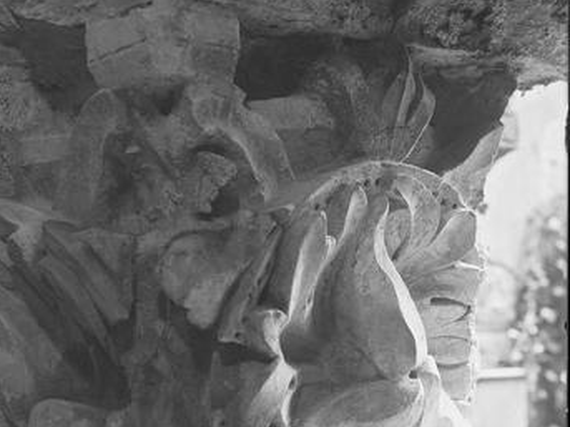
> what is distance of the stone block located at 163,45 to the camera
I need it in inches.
50
